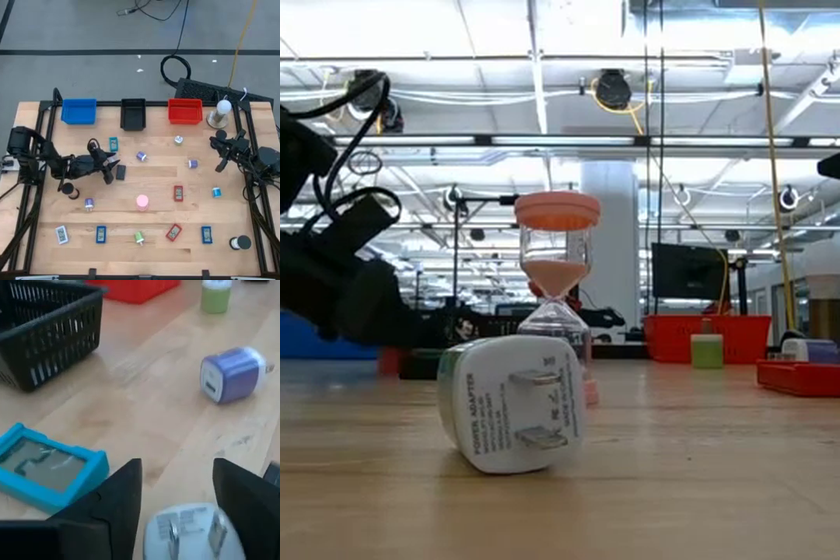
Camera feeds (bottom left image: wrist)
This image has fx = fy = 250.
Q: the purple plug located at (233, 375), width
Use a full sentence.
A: The purple plug located at (233, 375) has a width of 5 centimeters.
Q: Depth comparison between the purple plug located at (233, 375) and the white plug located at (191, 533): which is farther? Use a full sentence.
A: Of the purple plug located at (233, 375) and the white plug located at (191, 533), the one with the larger depth is the purple plug.
